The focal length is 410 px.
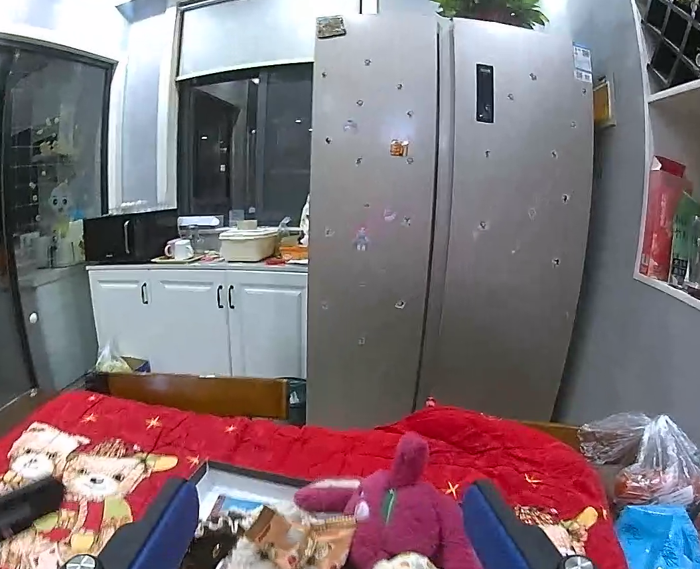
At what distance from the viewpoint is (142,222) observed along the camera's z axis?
6.063 feet

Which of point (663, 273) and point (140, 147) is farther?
point (140, 147)

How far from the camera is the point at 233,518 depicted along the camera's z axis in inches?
12.71

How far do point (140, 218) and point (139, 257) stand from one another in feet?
0.645

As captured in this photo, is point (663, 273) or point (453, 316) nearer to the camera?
point (663, 273)

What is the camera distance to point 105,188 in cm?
215.1

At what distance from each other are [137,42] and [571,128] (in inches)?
95.27

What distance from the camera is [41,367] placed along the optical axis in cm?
171.5

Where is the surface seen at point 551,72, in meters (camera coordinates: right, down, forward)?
(0.634, -0.709, 1.065)

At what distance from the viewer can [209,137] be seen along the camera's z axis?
87.23 inches

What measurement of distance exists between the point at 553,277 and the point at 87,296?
7.840 feet

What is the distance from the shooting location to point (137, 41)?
1994 mm

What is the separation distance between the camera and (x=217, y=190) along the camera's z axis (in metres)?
2.265

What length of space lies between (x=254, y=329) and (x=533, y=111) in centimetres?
146.5

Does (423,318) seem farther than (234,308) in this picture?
No

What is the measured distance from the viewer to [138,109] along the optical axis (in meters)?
2.088

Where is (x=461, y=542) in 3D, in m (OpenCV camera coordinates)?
(0.094, 0.201, 0.270)

